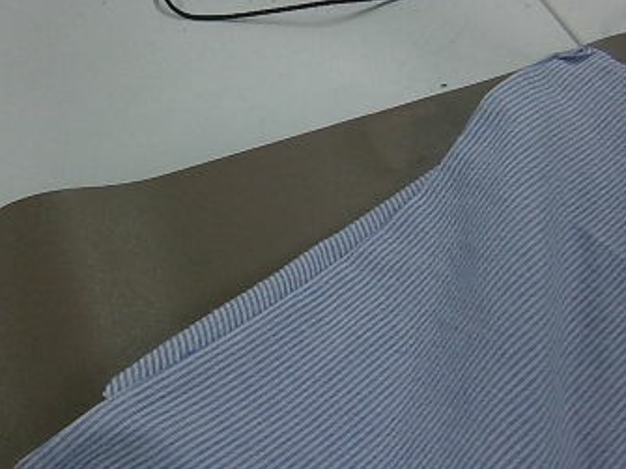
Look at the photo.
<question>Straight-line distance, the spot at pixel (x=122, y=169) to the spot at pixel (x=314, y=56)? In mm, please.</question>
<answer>153 mm</answer>
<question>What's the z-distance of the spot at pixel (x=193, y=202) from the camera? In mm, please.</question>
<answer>378 mm</answer>
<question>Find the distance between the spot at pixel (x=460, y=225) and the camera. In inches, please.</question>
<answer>14.7 in</answer>
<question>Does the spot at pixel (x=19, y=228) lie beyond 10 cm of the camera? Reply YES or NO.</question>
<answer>YES</answer>
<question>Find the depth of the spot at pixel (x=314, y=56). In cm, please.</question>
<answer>58.1 cm</answer>
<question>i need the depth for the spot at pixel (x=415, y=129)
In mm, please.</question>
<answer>403 mm</answer>
